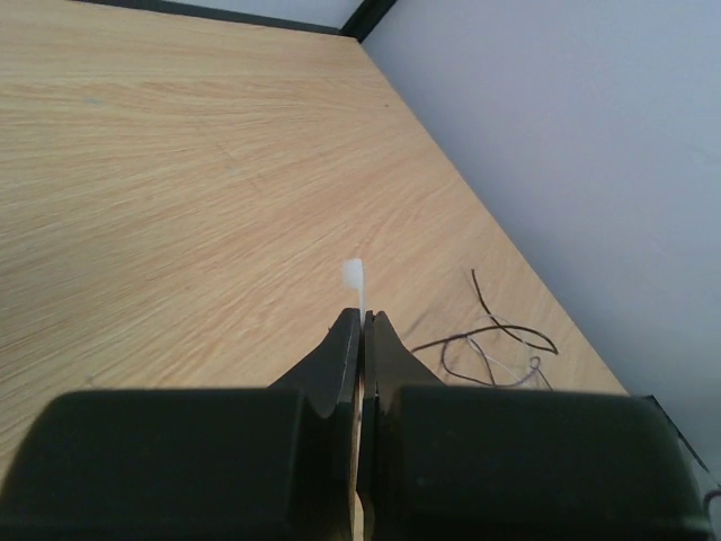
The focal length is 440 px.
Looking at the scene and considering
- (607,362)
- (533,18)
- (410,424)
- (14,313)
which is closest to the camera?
(410,424)

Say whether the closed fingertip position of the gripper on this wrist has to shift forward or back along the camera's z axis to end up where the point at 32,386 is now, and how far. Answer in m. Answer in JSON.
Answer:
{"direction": "forward", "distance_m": 0.023}

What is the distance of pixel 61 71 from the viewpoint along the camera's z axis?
0.258 meters

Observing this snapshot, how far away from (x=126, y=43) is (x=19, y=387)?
0.248 metres

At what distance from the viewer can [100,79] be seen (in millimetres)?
274

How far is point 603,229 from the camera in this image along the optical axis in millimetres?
632

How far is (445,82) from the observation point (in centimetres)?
65.8

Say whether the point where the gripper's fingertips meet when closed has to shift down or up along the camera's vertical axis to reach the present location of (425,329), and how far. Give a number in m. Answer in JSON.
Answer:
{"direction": "down", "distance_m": 0.031}

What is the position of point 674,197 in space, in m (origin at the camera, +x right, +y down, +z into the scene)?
(0.414, -0.098, 0.577)

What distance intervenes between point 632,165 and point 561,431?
2.208 feet

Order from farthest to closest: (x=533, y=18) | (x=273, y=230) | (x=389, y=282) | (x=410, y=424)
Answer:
(x=533, y=18), (x=389, y=282), (x=273, y=230), (x=410, y=424)

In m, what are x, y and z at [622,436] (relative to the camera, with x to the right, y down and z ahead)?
(0.019, 0.012, 0.031)

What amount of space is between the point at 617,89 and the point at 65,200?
2.041 ft

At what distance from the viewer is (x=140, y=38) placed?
0.318m

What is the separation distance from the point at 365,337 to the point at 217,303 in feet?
0.522

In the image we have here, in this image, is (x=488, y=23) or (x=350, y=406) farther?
(x=488, y=23)

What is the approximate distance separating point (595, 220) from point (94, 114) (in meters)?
0.621

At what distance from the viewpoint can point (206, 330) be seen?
0.775ft

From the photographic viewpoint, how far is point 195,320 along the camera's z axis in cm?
23.5

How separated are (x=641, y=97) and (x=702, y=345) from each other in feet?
1.186

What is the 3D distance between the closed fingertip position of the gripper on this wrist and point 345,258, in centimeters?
20.1

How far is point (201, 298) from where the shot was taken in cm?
24.4

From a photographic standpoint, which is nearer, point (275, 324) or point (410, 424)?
point (410, 424)

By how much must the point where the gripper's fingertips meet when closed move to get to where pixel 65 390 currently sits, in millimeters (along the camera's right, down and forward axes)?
(-115, 31, 29)

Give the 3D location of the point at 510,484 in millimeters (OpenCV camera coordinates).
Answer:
(10, 14, 30)

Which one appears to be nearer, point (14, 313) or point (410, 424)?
point (410, 424)

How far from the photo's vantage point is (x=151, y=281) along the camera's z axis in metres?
0.229
